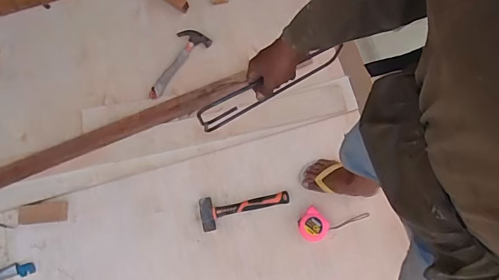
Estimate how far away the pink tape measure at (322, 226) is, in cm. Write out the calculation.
Endpoints: (308, 241), (367, 212)
Physical size ≈ 20.8 cm
Apparent size = √((367 − 308)² + (241 − 212)²) = 66 px
Focal length ≈ 420 px
Distance from the camera = focal length × physical size ÷ apparent size = 420 × 20.8 ÷ 66 = 132.4 cm
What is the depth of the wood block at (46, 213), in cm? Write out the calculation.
Endpoints: (17, 214), (68, 210)
Physical size ≈ 16.9 cm
Apparent size = √((68 − 17)² + (214 − 210)²) = 51 px
Distance from the camera = focal length × physical size ÷ apparent size = 420 × 16.9 ÷ 51 = 139.2 cm
